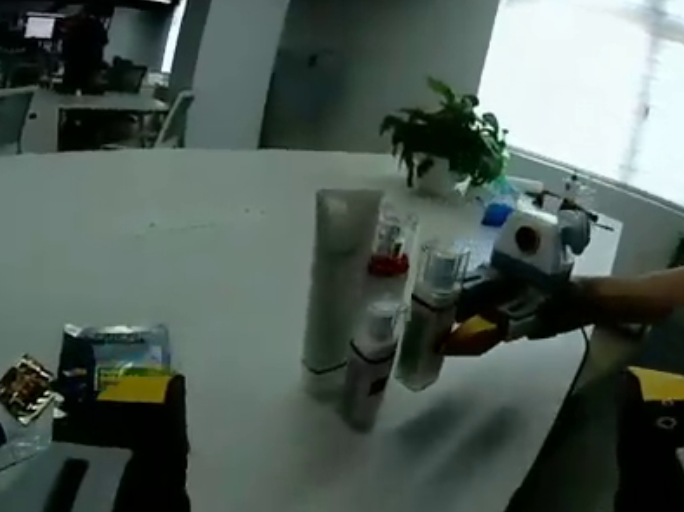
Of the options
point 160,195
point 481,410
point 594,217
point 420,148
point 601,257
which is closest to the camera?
point 481,410

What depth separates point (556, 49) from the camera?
1906 mm

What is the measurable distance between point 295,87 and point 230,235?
3.641 metres

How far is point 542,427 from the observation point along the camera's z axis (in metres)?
0.294

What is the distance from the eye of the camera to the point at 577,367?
1.266 ft

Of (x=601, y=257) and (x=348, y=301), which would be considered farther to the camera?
(x=601, y=257)

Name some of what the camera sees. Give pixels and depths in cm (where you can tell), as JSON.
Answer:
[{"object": "white tube", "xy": [337, 285], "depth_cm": 27.0}, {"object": "white table", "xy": [68, 262]}, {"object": "potted plant", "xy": [445, 141], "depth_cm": 101.1}]

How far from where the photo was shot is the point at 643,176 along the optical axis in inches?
66.64

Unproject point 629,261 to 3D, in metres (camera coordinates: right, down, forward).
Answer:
(1.806, 0.092, 1.820)

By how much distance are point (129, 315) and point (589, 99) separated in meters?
2.593

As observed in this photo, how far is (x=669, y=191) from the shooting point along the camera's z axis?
1582mm

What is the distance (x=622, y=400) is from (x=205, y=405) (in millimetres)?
290

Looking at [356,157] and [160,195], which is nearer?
[160,195]

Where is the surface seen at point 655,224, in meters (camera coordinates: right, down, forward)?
(1.916, -0.132, 1.657)

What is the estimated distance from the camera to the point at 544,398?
33.3 cm

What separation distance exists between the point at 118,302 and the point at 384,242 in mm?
307

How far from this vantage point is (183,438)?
92mm

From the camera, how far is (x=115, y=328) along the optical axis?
1.057 ft
